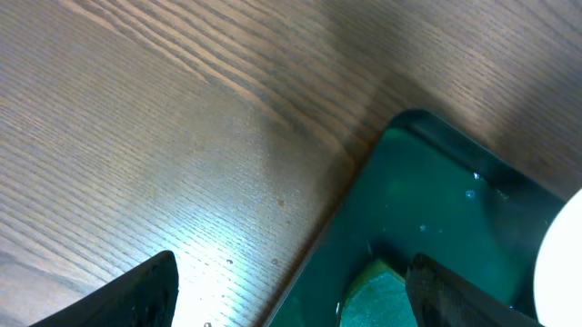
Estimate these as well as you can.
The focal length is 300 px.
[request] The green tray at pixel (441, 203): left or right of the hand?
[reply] Looks like right.
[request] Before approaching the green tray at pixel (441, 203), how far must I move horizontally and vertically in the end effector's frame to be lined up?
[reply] It's 12.7 cm right and 6.8 cm down.
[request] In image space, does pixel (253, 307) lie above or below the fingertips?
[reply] In the 2D image, pixel (253, 307) is below the fingertips.
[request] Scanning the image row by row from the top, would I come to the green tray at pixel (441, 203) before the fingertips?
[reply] Yes.
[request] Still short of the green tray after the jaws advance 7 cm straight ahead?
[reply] yes
